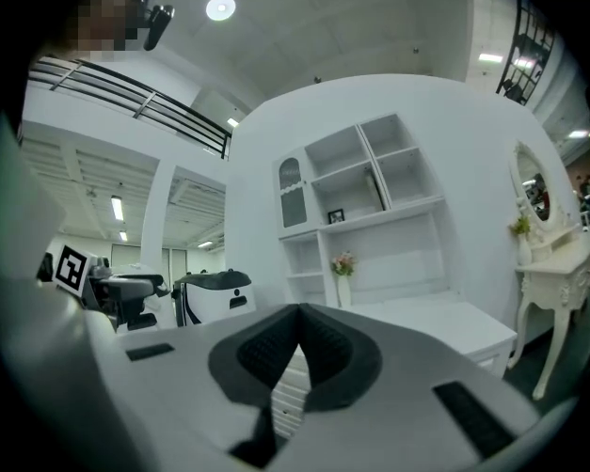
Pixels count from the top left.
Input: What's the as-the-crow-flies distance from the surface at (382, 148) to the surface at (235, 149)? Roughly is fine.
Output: Around 207 cm.
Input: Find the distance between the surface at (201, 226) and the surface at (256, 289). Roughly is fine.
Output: Around 352 cm.
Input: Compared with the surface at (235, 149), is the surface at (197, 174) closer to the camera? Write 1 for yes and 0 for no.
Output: 1
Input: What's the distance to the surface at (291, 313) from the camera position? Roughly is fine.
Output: Around 10 cm.
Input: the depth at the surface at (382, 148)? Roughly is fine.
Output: Around 87 cm.
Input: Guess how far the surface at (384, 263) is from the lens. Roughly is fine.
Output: Around 82 cm.
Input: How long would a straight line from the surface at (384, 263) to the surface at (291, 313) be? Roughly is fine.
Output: Around 93 cm.
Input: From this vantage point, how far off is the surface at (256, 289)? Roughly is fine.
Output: Around 135 cm.
